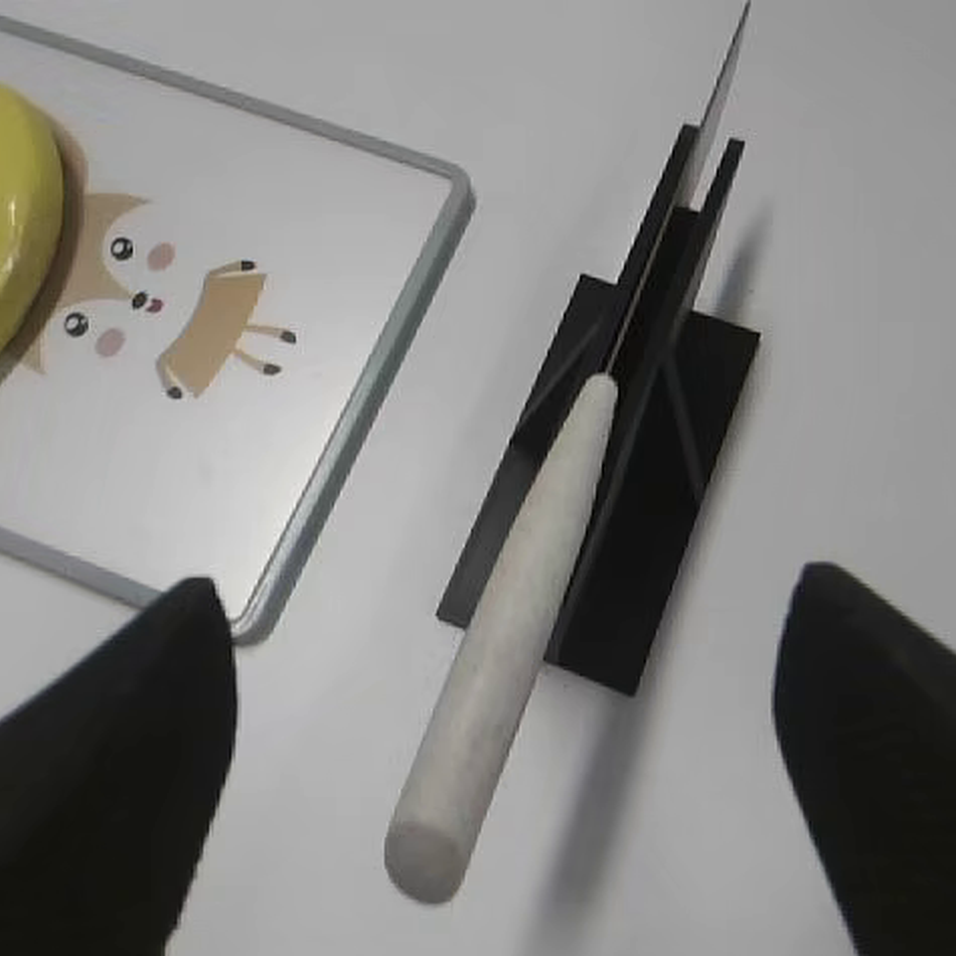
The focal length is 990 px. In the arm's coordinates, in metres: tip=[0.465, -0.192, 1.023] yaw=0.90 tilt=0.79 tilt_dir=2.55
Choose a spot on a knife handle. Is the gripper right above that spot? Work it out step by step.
Knife handle: at (516, 604)
Spot straight below the gripper: (547, 759)
Offset right in the image ≈ -0.003 m
Offset up in the image ≈ 0.027 m
Image right, in the arm's axes = (cos(yaw), sin(yaw)) = (cos(0.90), sin(0.90)) = (0.622, 0.783)
Image up, in the arm's axes = (-sin(yaw), cos(yaw)) = (-0.783, 0.622)
Move = offset right × image right + offset up × image up = -0.003 × (0.622, 0.783) + 0.027 × (-0.783, 0.622) = (-0.023, 0.014) m
Target = tip + move = (0.465, -0.192) + (-0.023, 0.014) = (0.442, -0.178) m
Distance to move = √((-0.023)² + 0.014²) = 0.027 m
Lined up (within 0.02 m)? 0.027 ≥ 0.02, so no
